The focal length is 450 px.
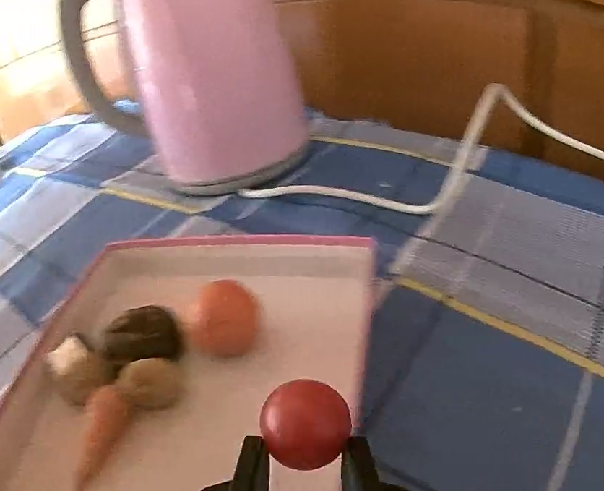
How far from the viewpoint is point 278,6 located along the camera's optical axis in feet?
1.529

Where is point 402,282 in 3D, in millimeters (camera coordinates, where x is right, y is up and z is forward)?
(61, -21, 262)

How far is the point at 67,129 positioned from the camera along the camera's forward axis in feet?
2.378

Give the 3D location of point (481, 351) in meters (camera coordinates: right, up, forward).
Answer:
(0.096, -0.054, 0.218)

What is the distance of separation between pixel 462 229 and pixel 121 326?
0.230 metres

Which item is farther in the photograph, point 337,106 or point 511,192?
point 337,106

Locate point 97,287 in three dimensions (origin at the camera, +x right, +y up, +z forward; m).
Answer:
(-0.139, -0.024, 0.281)

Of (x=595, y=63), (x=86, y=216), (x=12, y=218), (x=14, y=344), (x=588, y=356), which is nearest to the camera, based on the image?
(x=588, y=356)

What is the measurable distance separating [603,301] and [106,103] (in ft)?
1.391

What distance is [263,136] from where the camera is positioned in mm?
363

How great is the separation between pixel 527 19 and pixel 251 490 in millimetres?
407

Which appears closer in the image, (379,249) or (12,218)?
(379,249)

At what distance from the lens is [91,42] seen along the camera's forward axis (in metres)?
0.701

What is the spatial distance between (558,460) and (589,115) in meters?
0.308

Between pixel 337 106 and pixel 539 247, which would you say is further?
pixel 337 106

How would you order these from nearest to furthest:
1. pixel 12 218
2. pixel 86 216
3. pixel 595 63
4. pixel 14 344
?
pixel 14 344 < pixel 595 63 < pixel 86 216 < pixel 12 218

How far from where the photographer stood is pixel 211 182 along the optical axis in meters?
0.374

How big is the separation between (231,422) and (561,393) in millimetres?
169

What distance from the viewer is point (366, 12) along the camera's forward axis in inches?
16.15

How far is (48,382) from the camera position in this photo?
227mm

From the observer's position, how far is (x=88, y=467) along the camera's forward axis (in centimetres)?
17.9

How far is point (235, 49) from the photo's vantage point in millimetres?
322

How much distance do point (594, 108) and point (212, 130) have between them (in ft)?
1.084
